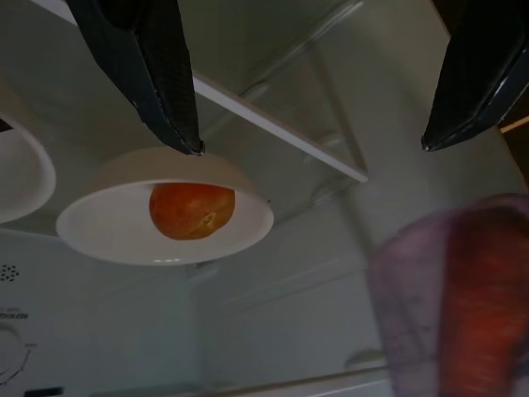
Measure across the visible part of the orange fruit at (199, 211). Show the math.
Physical span: about 6.3 cm
Endpoints: (149, 211), (233, 211)
Span in the image = 233 - 149 = 84 px
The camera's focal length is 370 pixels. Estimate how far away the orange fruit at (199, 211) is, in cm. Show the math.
Depth = focal length * physical span / span in the image = 370 * 6.3 / 84 = 27.8 cm
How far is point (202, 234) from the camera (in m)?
0.29
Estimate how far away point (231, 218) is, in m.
0.34
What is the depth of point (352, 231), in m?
0.38
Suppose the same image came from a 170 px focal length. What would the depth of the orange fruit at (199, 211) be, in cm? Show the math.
Depth = focal length * physical span / span in the image = 170 * 6.3 / 84 = 12.8 cm
